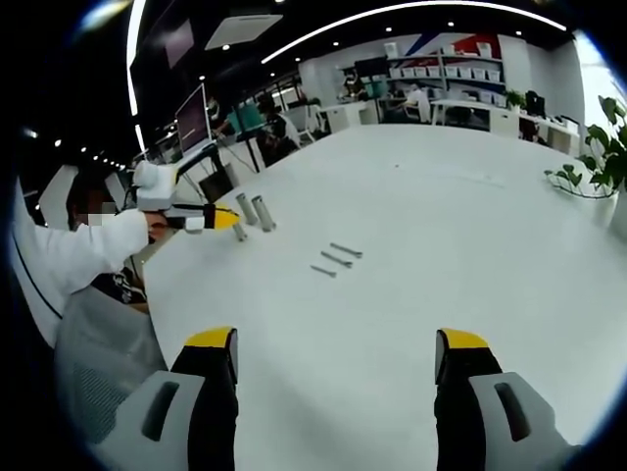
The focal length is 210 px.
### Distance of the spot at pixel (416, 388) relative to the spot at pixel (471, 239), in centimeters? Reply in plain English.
It's about 19.8 cm.

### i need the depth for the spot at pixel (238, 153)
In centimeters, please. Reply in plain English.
That's 189.7 cm.

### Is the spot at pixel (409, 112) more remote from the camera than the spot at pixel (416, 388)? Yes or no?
Yes.

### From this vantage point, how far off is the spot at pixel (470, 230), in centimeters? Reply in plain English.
About 24.2 cm from the camera.

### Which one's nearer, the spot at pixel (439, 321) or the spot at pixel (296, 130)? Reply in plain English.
The spot at pixel (439, 321) sits closer.

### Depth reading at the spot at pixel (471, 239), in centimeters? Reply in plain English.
22.9 cm or so.

